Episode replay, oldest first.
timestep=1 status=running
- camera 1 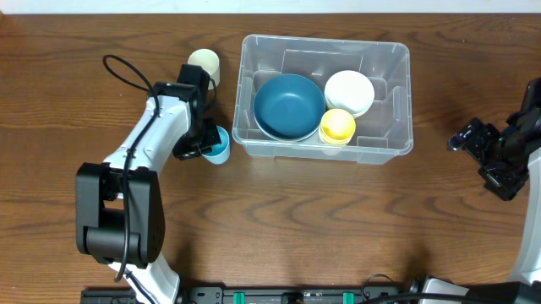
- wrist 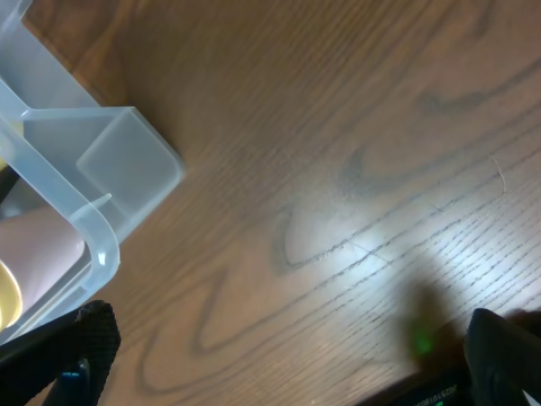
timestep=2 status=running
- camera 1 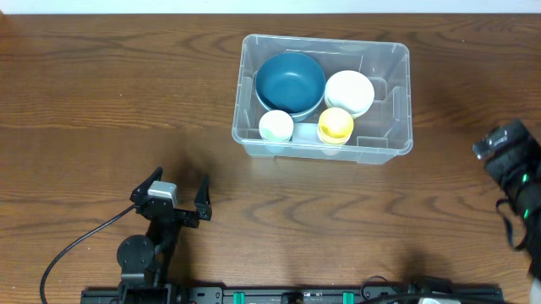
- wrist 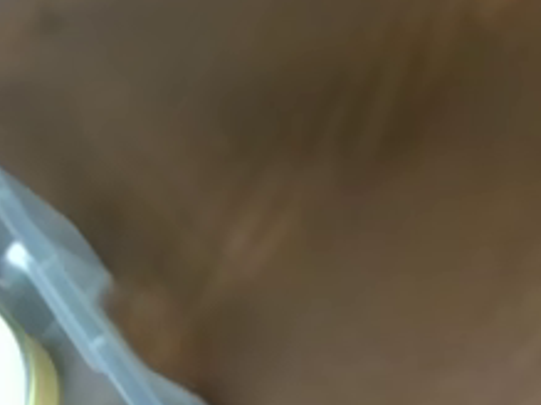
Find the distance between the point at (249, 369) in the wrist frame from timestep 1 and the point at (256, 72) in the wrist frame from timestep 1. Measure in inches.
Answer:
The distance is about 11.0 in.
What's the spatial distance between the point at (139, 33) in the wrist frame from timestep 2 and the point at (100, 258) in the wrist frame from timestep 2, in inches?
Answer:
Somewhere around 6.9 in.
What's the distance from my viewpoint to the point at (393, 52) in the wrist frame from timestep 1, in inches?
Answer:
That's 9.3 in.
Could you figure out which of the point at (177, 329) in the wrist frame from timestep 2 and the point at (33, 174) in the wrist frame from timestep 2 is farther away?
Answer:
The farther one is the point at (33, 174) in the wrist frame from timestep 2.
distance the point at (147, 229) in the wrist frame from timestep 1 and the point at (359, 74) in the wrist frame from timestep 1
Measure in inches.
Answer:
Estimated: 8.6 in.
